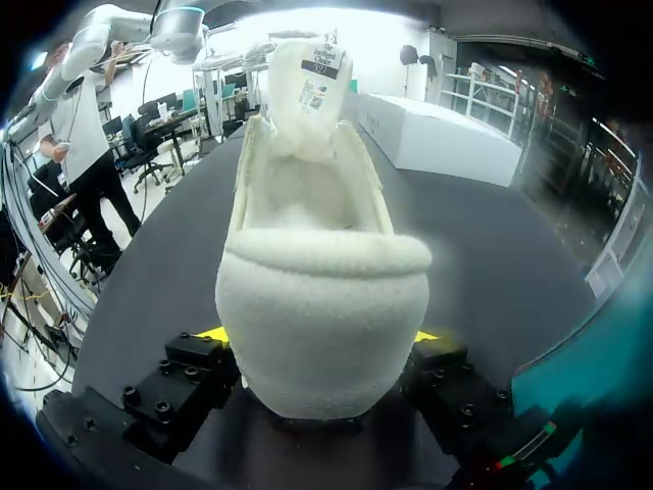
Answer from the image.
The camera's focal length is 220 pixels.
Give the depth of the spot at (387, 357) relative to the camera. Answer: 0.057m
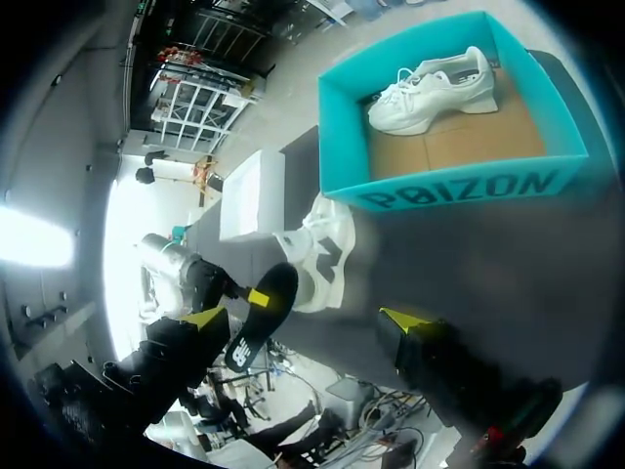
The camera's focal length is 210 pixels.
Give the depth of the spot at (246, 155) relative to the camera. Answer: 2.924m
